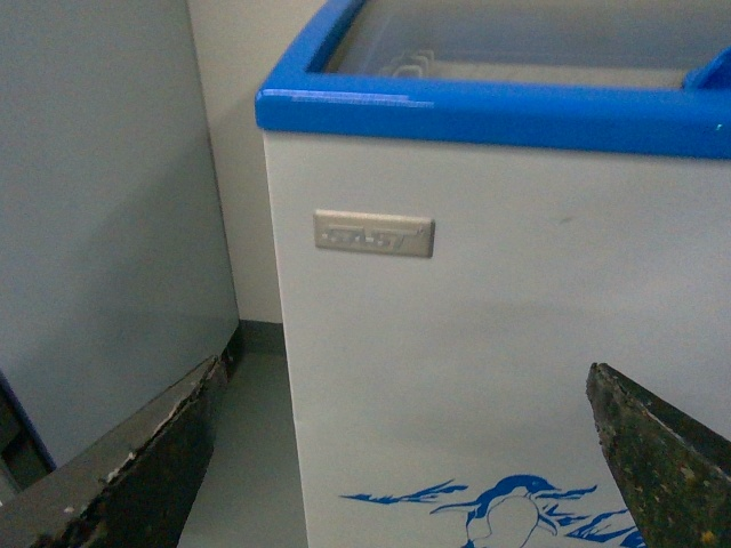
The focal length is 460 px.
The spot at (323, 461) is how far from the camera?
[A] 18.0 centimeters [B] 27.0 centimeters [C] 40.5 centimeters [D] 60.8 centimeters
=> C
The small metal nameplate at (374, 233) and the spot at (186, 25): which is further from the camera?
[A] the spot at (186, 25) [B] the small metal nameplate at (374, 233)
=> A
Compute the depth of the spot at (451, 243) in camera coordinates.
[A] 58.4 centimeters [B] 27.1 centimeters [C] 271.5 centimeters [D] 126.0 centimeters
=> B
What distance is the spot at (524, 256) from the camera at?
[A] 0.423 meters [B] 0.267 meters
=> B
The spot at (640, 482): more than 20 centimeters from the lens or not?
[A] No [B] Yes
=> A
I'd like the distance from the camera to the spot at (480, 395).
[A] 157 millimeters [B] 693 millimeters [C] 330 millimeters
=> C
